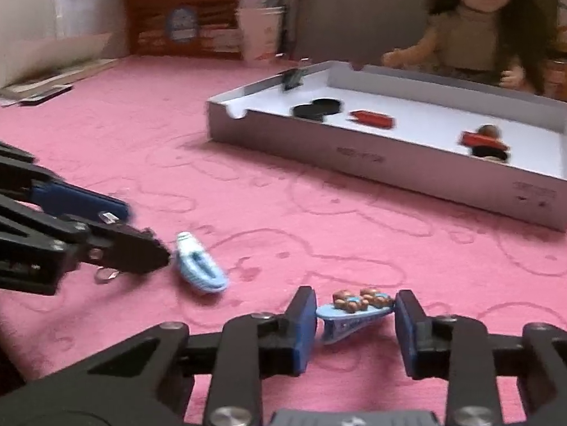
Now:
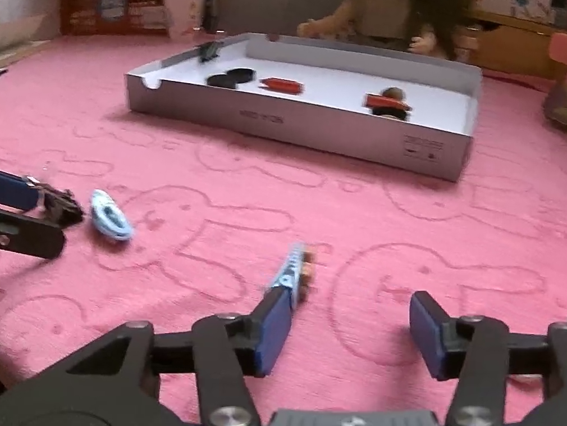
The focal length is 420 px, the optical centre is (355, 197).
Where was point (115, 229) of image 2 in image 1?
[206, 278]
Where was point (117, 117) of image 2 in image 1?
[196, 145]
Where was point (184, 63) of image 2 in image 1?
[266, 90]
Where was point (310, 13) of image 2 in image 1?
[394, 41]
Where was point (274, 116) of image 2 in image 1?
[374, 154]
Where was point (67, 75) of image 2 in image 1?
[138, 96]
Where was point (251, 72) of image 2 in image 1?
[338, 104]
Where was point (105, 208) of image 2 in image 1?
[193, 254]
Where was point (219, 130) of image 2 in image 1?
[311, 166]
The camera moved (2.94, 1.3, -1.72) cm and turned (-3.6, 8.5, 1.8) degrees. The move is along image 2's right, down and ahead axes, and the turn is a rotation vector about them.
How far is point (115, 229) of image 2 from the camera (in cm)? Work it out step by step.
In image 1: (206, 278)
Lens distortion: too large to triangulate
Estimated depth: about 19.3 cm
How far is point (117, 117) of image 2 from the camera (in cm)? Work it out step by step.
In image 1: (196, 145)
Lens distortion: too large to triangulate
Estimated depth: about 33.3 cm
